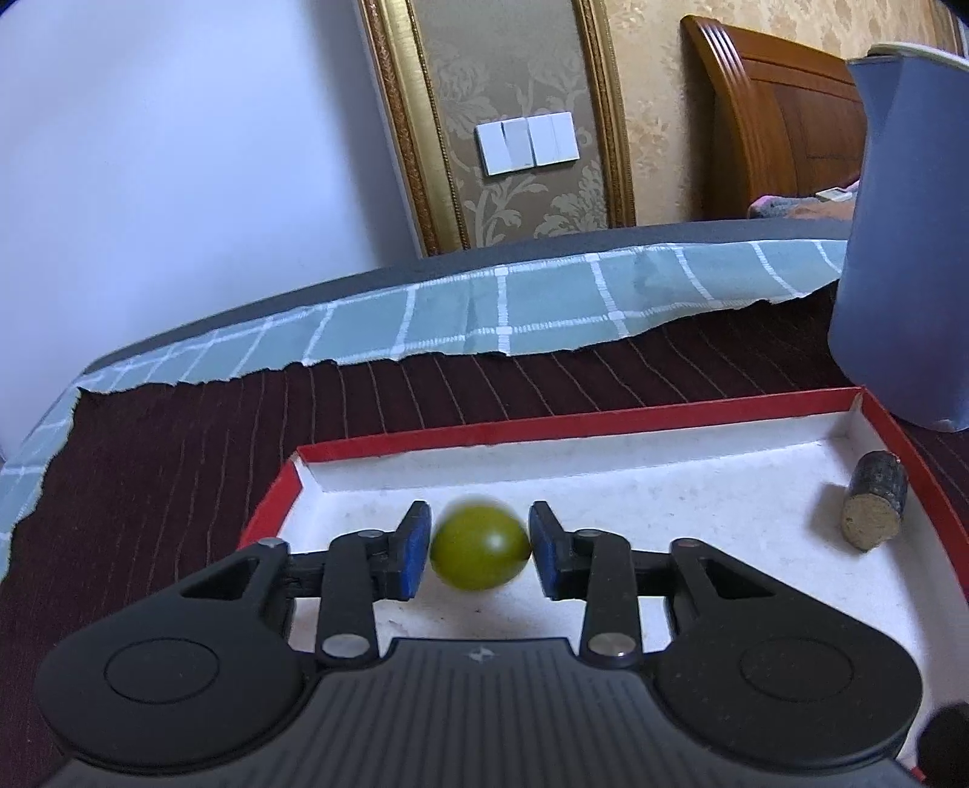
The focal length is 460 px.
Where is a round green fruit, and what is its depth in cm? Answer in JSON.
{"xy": [480, 549], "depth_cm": 12.8}
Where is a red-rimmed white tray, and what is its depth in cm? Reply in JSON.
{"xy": [605, 419], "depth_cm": 20.7}
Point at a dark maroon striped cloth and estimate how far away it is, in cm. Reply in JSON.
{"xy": [181, 461], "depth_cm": 29.8}
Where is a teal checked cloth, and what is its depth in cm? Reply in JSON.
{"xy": [484, 303], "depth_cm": 40.0}
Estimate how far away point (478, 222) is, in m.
0.73
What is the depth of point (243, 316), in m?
0.53
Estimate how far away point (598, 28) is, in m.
0.56
